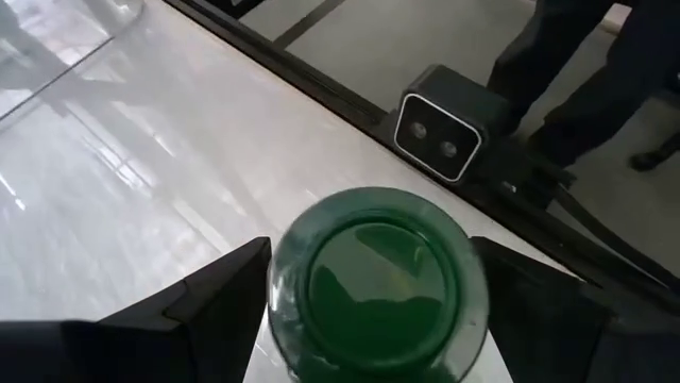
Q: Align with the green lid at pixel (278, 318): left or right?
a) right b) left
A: b
